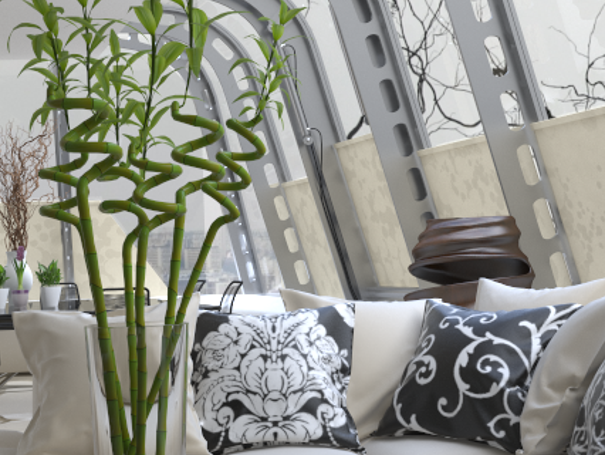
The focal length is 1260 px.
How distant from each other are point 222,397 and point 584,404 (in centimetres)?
111

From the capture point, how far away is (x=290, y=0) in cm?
930

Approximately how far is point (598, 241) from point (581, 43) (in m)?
1.00

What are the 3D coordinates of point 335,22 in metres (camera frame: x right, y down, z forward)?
(0.21, -1.32, 8.07)

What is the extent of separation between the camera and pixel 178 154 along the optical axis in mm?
2492

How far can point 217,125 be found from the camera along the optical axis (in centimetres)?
249

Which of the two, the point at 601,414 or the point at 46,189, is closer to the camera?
the point at 601,414

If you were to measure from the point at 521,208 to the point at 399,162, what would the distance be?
5.18 feet

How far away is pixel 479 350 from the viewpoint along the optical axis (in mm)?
3874

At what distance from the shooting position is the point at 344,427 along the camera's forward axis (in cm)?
384

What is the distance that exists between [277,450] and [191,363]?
395mm

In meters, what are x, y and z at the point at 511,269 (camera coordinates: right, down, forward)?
(0.99, 0.20, 5.97)

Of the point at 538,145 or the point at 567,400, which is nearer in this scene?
the point at 567,400

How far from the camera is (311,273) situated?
1102cm

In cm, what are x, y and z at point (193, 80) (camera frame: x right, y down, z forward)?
(-106, -143, 1222)

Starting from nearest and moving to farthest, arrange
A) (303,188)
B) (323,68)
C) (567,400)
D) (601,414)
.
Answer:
(601,414) → (567,400) → (323,68) → (303,188)

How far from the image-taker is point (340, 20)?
26.1ft

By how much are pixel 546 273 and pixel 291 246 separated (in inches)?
193

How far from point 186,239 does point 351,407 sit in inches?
350

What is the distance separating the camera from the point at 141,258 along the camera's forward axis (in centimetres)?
234

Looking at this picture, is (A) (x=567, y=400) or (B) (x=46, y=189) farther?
(B) (x=46, y=189)

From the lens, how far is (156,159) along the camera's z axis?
12.6 meters

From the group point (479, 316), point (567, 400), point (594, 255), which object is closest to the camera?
point (567, 400)
